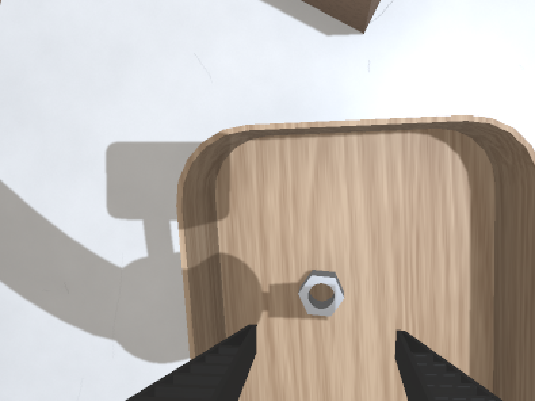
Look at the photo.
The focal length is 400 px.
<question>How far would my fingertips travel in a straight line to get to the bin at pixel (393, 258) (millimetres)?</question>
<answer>From the fingertips, the distance to the bin at pixel (393, 258) comes to 110mm.</answer>
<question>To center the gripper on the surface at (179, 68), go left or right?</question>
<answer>The side of the gripper that the surface at (179, 68) is on is the left.</answer>
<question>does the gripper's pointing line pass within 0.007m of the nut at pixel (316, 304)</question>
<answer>no</answer>
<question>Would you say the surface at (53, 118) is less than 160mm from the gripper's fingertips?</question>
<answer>no</answer>
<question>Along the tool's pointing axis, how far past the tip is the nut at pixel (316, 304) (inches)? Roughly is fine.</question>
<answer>Only counting the approach direction, the nut at pixel (316, 304) is forward of the fingertip plane by 4in.</answer>
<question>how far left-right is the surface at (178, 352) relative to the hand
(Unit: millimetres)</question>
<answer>Laterally, the surface at (178, 352) lies away from the gripper tips by 105mm to the left.</answer>
